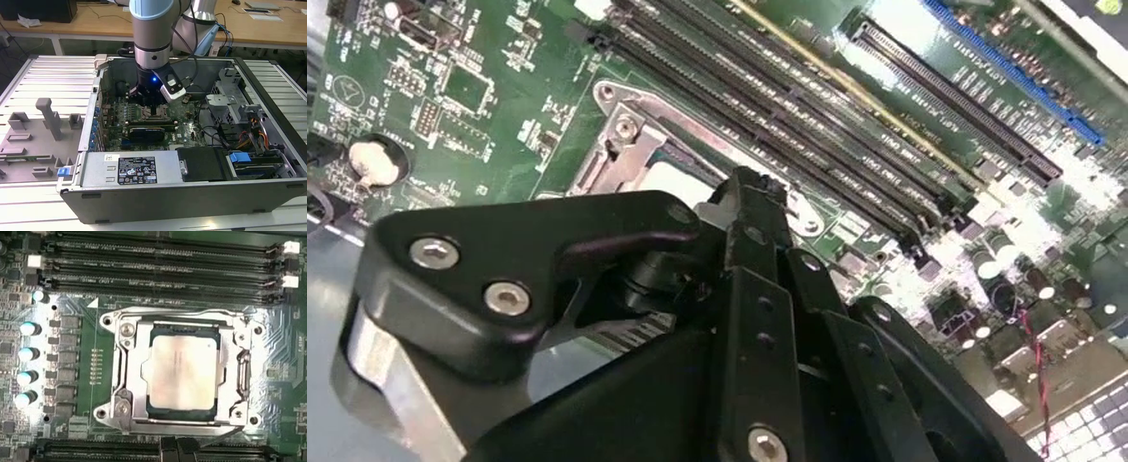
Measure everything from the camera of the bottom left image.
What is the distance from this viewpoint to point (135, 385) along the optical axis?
196 mm

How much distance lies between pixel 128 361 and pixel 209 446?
0.072 meters

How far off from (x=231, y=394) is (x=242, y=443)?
0.034 metres

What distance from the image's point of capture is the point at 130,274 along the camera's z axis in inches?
7.80

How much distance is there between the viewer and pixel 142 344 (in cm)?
19.5

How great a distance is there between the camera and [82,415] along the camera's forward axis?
20.0 centimetres

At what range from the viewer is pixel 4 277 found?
19.5 centimetres

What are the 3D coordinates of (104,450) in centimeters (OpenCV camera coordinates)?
(-2.9, 6.2, 20.0)

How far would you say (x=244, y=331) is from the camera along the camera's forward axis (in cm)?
20.0

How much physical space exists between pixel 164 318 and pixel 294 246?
8.7cm

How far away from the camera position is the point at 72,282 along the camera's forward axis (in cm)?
19.5

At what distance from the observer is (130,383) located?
0.196 meters

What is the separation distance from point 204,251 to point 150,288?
41 mm

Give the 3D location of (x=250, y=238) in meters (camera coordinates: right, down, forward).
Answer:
(0.061, -0.069, 0.204)

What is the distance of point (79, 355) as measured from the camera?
0.199 metres

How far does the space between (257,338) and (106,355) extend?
9.5 cm

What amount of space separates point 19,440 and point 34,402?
24 millimetres

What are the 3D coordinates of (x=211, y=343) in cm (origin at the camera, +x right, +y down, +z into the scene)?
(3.5, -0.2, 19.7)
